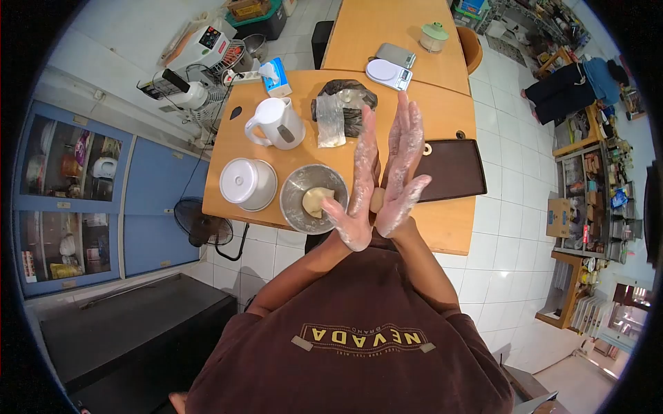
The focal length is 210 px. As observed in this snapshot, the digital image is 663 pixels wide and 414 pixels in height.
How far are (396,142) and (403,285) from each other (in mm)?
250

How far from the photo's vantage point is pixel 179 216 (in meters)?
1.133

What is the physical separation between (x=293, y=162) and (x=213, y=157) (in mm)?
411

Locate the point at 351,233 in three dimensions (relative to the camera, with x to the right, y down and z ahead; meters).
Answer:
(0.018, 0.021, 0.240)

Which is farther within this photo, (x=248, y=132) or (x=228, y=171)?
(x=228, y=171)

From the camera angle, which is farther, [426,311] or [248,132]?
[248,132]

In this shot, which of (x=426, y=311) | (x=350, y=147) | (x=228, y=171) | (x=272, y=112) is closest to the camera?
(x=426, y=311)

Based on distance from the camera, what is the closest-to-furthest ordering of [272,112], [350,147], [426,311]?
[426,311]
[272,112]
[350,147]

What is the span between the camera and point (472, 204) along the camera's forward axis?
71.6 centimetres

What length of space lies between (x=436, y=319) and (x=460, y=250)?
1.926 feet

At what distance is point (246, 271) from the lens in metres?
1.554

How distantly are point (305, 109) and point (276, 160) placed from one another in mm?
249

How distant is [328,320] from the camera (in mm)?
261

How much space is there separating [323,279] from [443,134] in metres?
0.757

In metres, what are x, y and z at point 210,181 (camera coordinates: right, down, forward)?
(-0.582, -0.157, 0.854)

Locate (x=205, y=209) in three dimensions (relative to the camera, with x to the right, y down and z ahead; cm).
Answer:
(-59.8, -2.6, 84.7)

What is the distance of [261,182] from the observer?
71.2cm

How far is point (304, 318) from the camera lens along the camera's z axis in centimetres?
26.0

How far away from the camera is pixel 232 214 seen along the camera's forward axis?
2.720 ft

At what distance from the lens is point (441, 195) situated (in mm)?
771

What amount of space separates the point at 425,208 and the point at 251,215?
2.205 ft

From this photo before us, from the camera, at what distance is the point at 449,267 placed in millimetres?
1373
